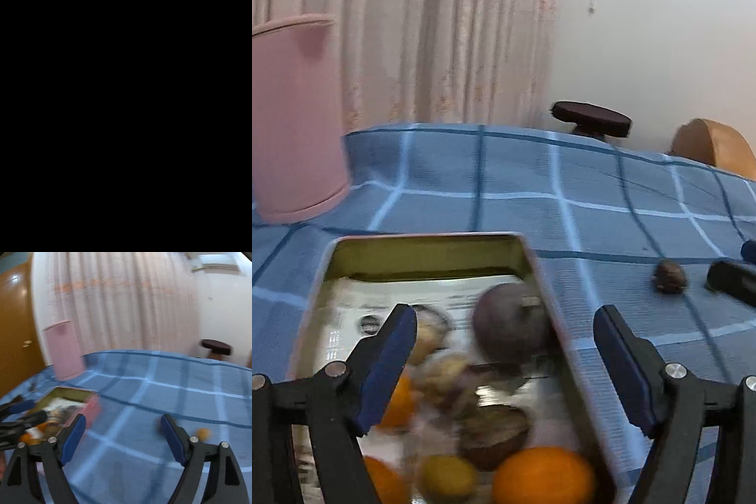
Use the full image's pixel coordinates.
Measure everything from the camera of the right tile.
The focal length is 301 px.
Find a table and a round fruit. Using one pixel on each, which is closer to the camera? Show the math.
Table: at (598, 206), depth ≈ 37.3 cm
Round fruit: at (508, 326), depth ≈ 15.9 cm
Comparison: 15.9 < 37.3
Answer: round fruit
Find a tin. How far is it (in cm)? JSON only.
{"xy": [529, 255], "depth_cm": 21.2}
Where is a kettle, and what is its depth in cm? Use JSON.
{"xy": [293, 118], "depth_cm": 23.6}
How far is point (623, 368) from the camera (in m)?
0.08
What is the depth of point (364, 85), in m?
0.99
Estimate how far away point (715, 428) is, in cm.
13.6
